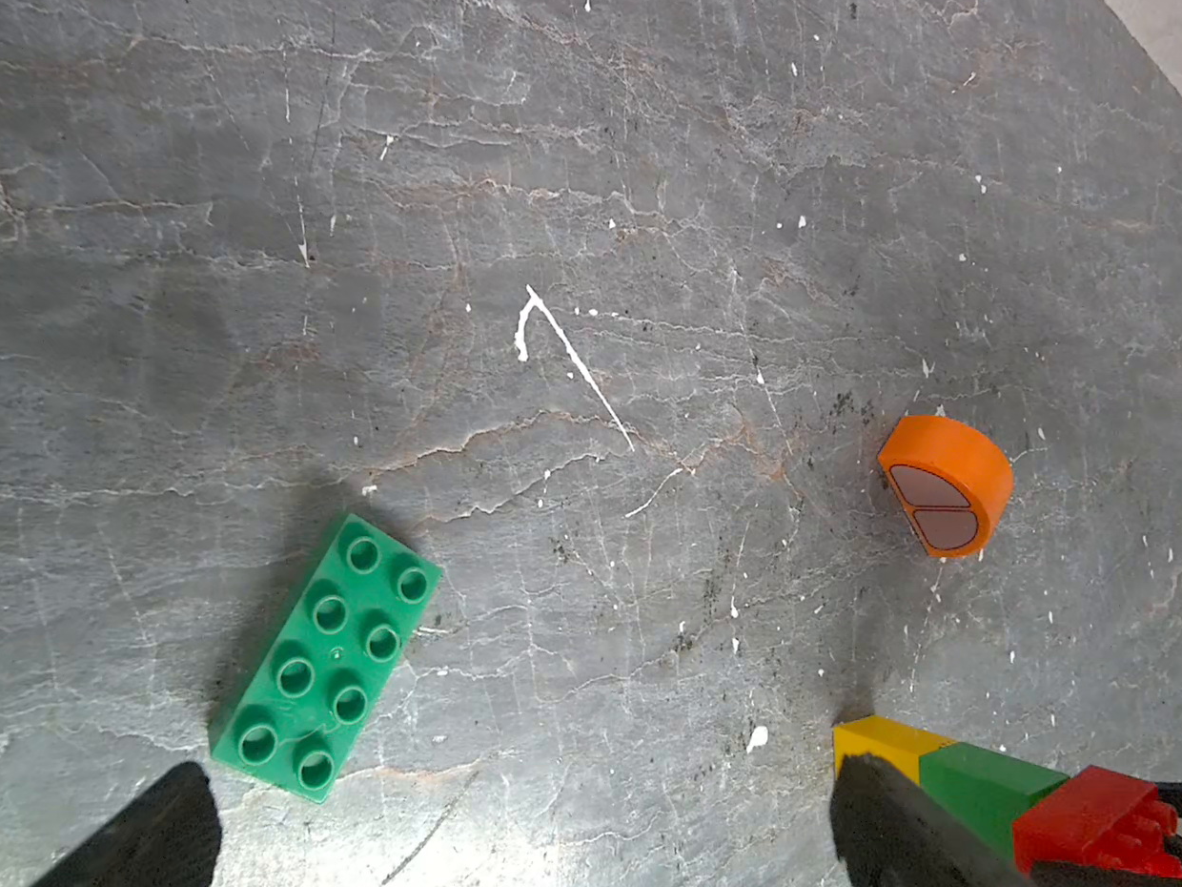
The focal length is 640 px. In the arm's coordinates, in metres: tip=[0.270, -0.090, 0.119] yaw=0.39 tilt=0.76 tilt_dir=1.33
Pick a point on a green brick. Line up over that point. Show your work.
Green brick: pixel (288, 732)
Spot straight below the gripper: (373, 684)
Offset right in the image: about -0.021 m
Offset up in the image: about -0.010 m
Image right, in the arm's axes = (cos(yaw), sin(yaw)) = (cos(0.39), sin(0.39)) = (0.925, 0.380)
Image up, in the arm's axes = (-sin(yaw), cos(yaw)) = (-0.380, 0.925)
Move = offset right * image right + offset up * image up = -0.021 * (0.925, 0.380) + (-0.010) * (-0.380, 0.925) = (-0.016, -0.017) m
Target = tip + move = (0.270, -0.090) + (-0.016, -0.017) = (0.254, -0.107) m
Distance to move = sqrt((-0.016)^2 + (-0.017)^2) = 0.023 m
Already lined up (within 0.02 m)? 0.023 >= 0.02, so no
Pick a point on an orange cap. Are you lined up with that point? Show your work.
Orange cap: pixel (948, 473)
Spot straight below the gripper: (373, 684)
Offset right in the image: about 0.262 m
Offset up in the image: about 0.060 m
Image right, in the arm's axes = (cos(yaw), sin(yaw)) = (cos(0.39), sin(0.39)) = (0.925, 0.380)
Image up, in the arm's axes = (-sin(yaw), cos(yaw)) = (-0.380, 0.925)
Move = offset right * image right + offset up * image up = 0.262 * (0.925, 0.380) + 0.060 * (-0.380, 0.925) = (0.220, 0.155) m
Target = tip + move = (0.270, -0.090) + (0.220, 0.155) = (0.490, 0.065) m
Distance to move = sqrt(0.220^2 + 0.155^2) = 0.269 m
Lined up (within 0.02 m)? 0.269 >= 0.02, so no
